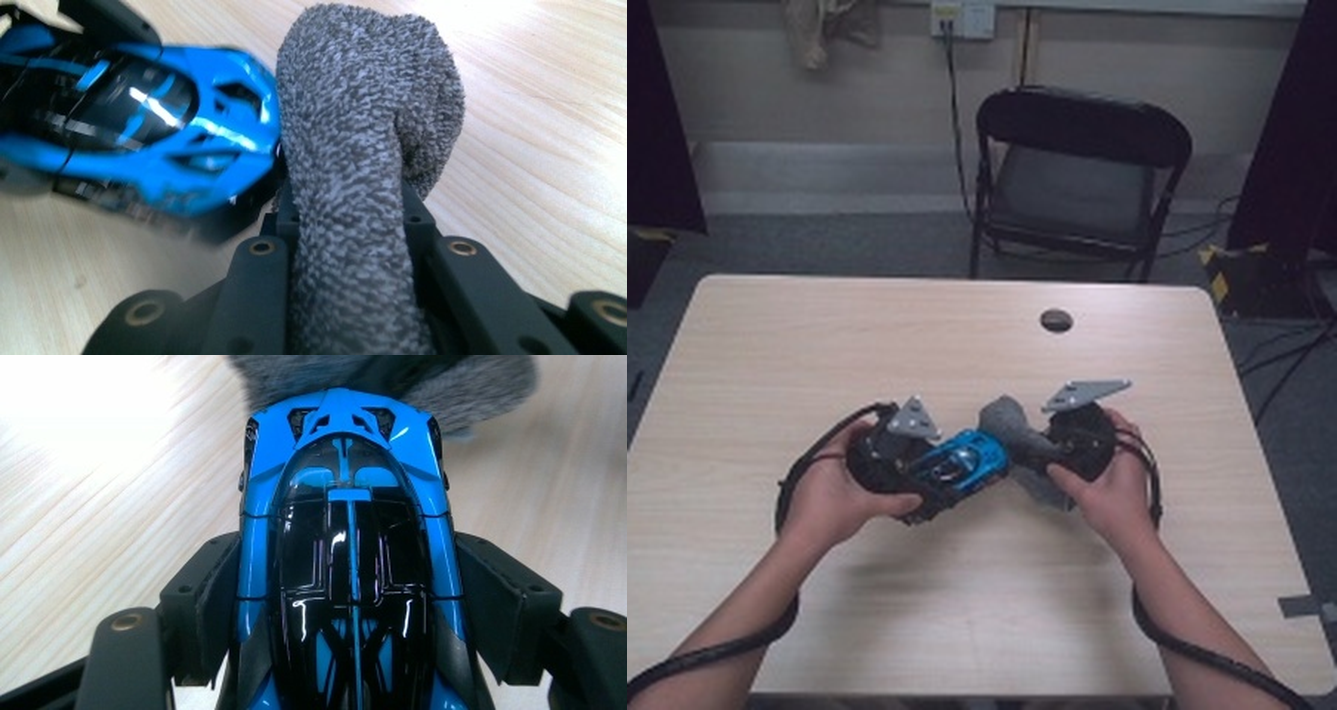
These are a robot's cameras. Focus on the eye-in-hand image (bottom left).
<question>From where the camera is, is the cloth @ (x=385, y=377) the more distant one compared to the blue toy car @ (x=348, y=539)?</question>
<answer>yes</answer>
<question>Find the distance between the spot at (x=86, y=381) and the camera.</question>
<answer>~0.221 m</answer>
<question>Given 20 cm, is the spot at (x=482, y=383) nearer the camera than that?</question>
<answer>yes</answer>
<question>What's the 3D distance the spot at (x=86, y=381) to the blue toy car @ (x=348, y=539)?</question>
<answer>~0.244 m</answer>
